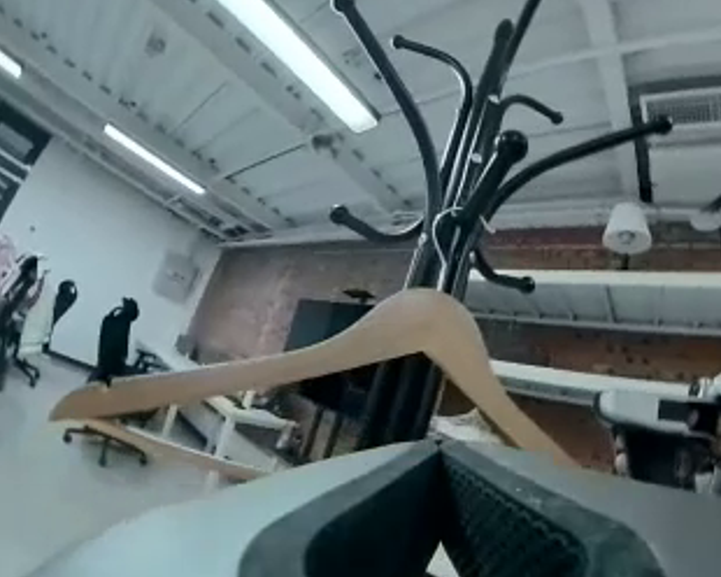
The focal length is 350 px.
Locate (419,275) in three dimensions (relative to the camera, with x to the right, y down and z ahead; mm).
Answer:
(51, -11, 302)

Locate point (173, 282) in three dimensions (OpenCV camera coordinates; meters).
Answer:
(-2.801, -0.072, 5.120)

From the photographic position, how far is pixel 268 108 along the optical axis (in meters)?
2.281

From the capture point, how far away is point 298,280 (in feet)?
12.559

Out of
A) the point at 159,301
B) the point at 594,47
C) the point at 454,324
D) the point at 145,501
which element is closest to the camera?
the point at 454,324

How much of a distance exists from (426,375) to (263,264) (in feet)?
14.636

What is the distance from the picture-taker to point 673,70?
1.094 m

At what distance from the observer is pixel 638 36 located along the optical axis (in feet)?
3.441

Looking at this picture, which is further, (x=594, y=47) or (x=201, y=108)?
(x=201, y=108)

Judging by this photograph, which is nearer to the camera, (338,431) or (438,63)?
(438,63)

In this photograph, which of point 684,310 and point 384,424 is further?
point 684,310

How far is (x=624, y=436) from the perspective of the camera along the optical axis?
25.4 centimetres

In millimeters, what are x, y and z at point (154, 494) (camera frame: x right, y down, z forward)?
(-1463, 1407, 2161)

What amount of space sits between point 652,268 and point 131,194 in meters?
5.915

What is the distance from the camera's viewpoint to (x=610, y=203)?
1796mm

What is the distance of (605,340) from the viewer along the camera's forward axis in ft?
5.252

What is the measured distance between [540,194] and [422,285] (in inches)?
98.04

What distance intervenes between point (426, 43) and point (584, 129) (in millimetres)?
1043

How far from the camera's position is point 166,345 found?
16.587 ft

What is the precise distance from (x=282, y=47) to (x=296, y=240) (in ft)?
8.902

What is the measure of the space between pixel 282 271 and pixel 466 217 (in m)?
3.980

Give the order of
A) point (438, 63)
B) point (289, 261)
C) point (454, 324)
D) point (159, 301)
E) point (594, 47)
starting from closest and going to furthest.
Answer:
point (454, 324)
point (594, 47)
point (438, 63)
point (289, 261)
point (159, 301)

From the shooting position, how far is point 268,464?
2879 mm
